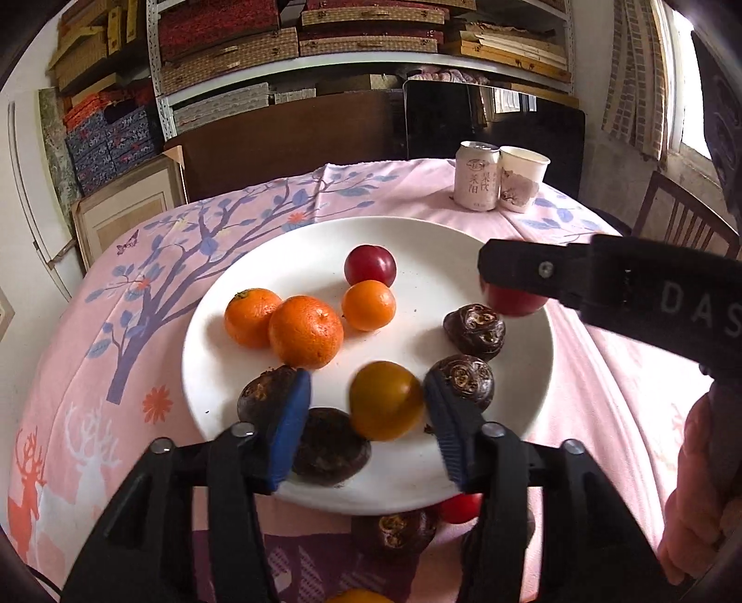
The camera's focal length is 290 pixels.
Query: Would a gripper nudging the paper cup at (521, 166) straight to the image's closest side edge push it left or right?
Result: right
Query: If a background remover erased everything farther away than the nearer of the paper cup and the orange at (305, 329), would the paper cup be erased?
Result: yes
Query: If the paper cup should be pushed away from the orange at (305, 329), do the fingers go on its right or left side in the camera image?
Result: left
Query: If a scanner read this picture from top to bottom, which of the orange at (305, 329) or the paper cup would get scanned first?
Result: the paper cup
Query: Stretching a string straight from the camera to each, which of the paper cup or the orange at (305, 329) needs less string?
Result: the orange
